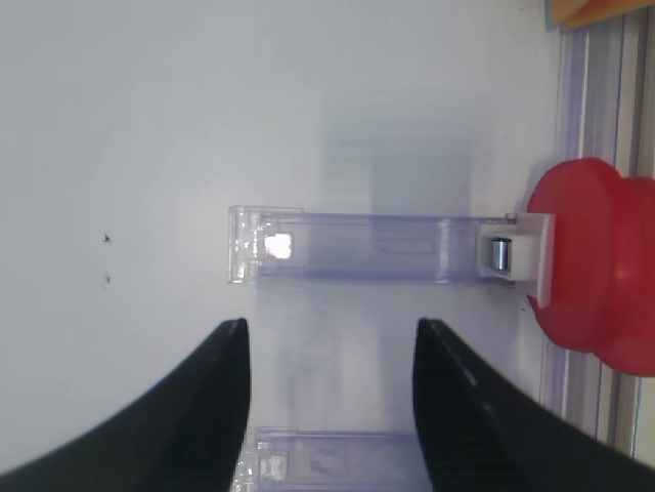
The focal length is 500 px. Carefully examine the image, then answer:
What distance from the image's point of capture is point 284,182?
25.8 centimetres

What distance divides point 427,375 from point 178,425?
5.3 centimetres

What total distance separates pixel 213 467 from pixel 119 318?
190mm

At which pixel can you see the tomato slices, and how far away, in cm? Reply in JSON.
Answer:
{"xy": [582, 272], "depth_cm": 19.4}

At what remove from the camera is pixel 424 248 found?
26.0 cm

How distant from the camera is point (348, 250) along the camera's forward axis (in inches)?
10.26

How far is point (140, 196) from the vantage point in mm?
256

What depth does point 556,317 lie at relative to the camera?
0.21 metres

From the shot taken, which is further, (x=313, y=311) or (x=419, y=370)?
(x=313, y=311)

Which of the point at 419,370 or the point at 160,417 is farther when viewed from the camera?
the point at 419,370

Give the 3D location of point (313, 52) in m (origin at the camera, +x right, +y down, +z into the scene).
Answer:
(-0.008, -0.087, 0.255)

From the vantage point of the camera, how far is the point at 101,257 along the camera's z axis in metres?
0.26

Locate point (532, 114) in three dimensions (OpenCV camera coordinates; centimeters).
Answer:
(10.3, -5.5, 25.6)

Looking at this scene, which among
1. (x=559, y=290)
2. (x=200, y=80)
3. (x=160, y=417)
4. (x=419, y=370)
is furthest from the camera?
(x=200, y=80)

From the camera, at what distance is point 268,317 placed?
0.26 m

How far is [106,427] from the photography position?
0.07 meters

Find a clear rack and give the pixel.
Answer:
(347,247)

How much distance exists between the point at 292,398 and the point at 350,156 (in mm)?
130

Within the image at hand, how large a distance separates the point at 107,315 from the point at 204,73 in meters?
0.13
